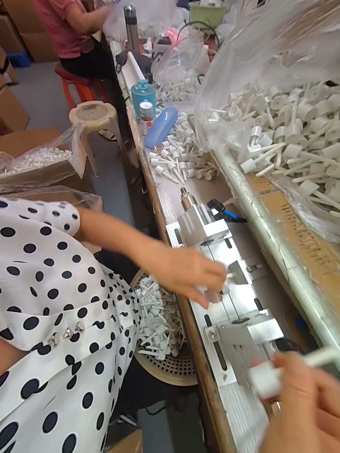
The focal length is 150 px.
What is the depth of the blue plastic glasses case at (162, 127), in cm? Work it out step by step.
Edge pixels: (174, 107), (148, 147)
True size ≈ 15.4 cm
Size in pixels = √((174 - 148)² + (147 - 107)²) = 48 px
Depth = focal length × true size / size in pixels = 150 × 15.4 / 48 = 48.1 cm
